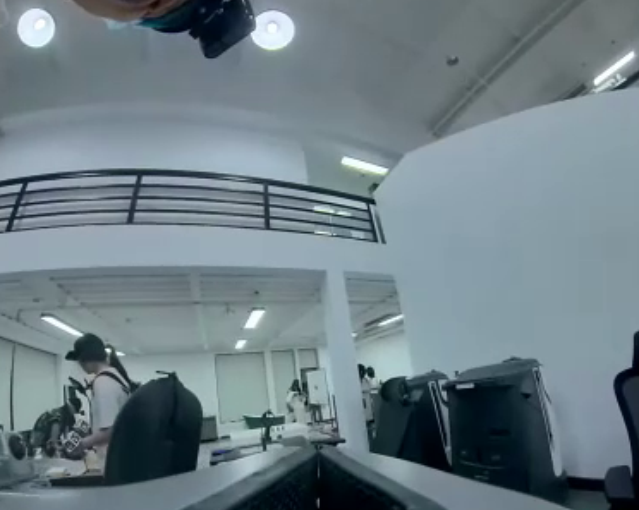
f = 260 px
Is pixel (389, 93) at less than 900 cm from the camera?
yes
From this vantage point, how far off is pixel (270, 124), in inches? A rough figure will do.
From where the picture was taken, pixel (270, 124) is about 151 in away.
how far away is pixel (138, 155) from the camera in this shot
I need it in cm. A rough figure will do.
The camera sees pixel (138, 155) at a depth of 287 cm.
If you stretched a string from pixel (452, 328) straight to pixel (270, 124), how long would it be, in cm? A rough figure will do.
Measured point to point, pixel (452, 328) and pixel (270, 124) are 368 cm apart.
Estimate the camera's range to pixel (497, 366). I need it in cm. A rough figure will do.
In this image, the depth of pixel (497, 366) is roughly 134 cm.
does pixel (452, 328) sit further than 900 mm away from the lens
yes
